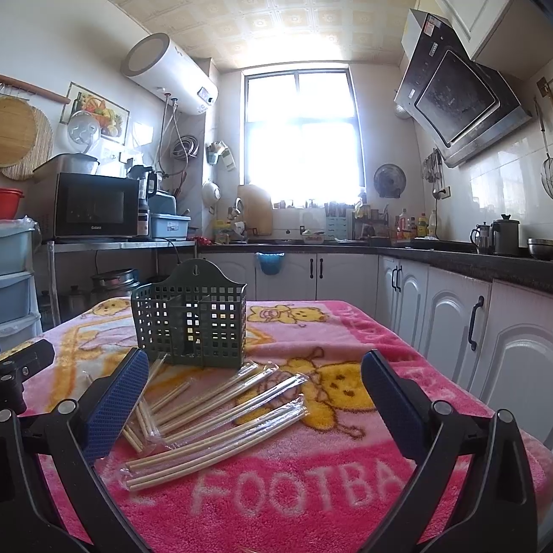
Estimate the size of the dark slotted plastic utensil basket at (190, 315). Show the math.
True size: about 17.4 cm
Edges: (185, 364), (192, 259)
Size in the image = sqrt((192 - 185)^2 + (364 - 259)^2) = 105 px
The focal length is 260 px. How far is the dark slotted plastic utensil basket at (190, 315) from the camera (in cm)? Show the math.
Depth = focal length * true size / size in the image = 260 * 17.4 / 105 = 43.1 cm
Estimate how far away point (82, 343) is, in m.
0.433
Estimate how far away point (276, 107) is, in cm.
223.5
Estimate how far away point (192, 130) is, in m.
1.993
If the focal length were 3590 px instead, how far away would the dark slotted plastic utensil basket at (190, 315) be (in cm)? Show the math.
Depth = focal length * true size / size in the image = 3590 * 17.4 / 105 = 594.9 cm
